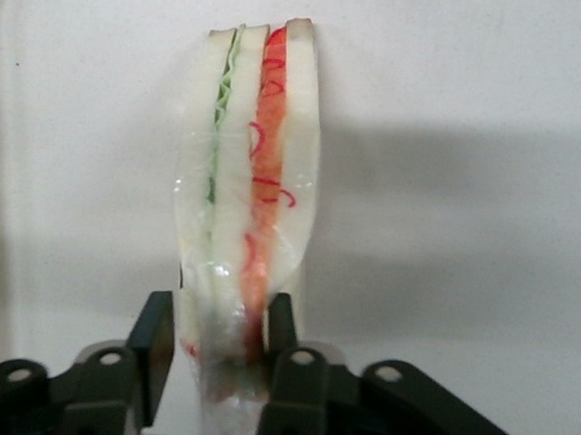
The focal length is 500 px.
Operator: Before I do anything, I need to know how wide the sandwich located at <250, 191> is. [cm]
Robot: roughly 4.5 cm
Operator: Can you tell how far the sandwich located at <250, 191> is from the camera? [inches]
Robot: roughly 6.2 in
